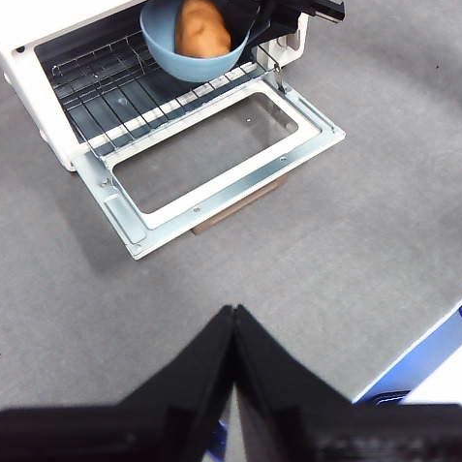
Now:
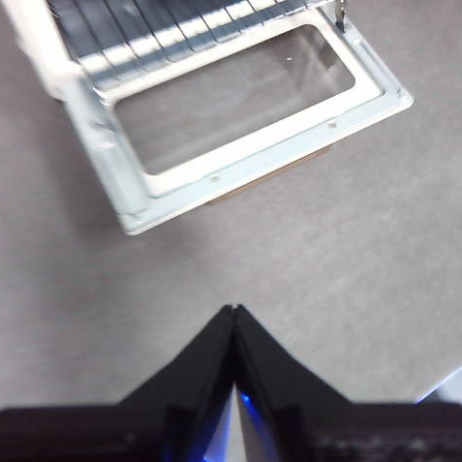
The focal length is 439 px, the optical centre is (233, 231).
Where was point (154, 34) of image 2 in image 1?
[142, 115]
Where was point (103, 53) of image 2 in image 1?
[104, 133]
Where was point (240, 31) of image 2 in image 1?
[206, 103]
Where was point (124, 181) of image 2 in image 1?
[127, 220]
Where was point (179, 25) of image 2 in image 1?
[160, 107]
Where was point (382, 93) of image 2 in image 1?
[320, 132]
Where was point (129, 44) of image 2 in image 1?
[123, 124]
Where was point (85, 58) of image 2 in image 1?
[91, 138]
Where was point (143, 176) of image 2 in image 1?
[141, 215]
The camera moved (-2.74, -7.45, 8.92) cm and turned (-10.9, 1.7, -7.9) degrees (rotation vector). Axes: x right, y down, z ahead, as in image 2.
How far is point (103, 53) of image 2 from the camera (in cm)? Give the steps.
In image 1: (104, 133)
Lens distortion: small
With the camera's turn undone = (104, 133) rotated by (10.9, -1.7, 7.9) degrees = (102, 19)
Disparity in y = 19 - 53 = -34 px
Pixels from centre = 19 - 231 = -212 px
Depth = (focal length × move down - pixels from centre × move ahead) / disparity = (439 × (-7.45) - (-212) × 8.92) / (-34) = (-3270.55 - (-1891.04)) / (-34) = -1379.51 / (-34) = 40.6 cm
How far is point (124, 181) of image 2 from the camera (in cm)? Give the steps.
In image 1: (127, 220)
Lens distortion: small
With the camera's turn undone = (127, 220) rotated by (10.9, -1.7, 7.9) degrees = (119, 119)
Disparity in y = 119 - 181 = -62 px
Pixels from centre = 119 - 231 = -112 px
Depth = (focal length × move down - pixels from centre × move ahead) / disparity = (439 × (-7.45) - (-112) × 8.92) / (-62) = (-3270.55 - (-999.04)) / (-62) = -2271.51 / (-62) = 36.6 cm
